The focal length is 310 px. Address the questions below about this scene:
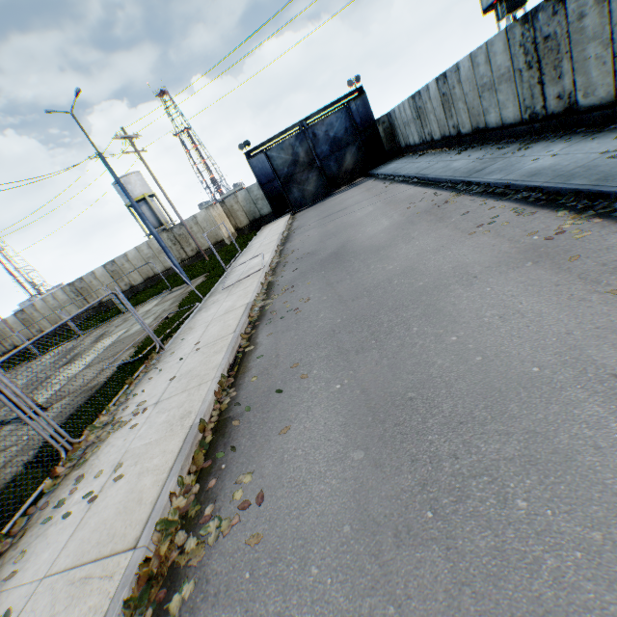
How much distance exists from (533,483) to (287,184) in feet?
93.8

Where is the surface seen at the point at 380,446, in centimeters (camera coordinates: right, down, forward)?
(76, 146, 325)

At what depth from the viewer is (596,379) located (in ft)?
9.24

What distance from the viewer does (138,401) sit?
6770mm

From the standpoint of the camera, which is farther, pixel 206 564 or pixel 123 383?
pixel 123 383

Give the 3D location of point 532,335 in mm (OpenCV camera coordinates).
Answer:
(2607, 308, 3588)

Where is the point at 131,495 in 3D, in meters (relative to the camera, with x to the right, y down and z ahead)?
(-2.37, 2.50, 4.13)

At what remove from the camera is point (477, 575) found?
207 cm

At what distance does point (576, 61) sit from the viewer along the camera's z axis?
805cm

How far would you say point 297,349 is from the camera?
19.3 feet

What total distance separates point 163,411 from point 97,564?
2.62 meters

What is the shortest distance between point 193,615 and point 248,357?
426 cm

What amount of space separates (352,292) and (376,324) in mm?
1759

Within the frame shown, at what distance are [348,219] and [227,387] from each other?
1067cm

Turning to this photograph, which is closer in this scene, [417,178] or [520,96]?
[520,96]

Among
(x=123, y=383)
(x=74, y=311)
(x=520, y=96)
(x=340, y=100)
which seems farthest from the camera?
(x=74, y=311)

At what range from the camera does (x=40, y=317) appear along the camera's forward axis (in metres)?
29.7

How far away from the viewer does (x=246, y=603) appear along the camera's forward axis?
8.43 ft

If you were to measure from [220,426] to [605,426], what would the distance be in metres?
4.59

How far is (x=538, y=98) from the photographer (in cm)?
978

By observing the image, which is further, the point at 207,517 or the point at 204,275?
the point at 204,275

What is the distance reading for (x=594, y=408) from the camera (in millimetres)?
2615

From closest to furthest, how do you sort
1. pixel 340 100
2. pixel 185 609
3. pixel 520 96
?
1. pixel 185 609
2. pixel 520 96
3. pixel 340 100
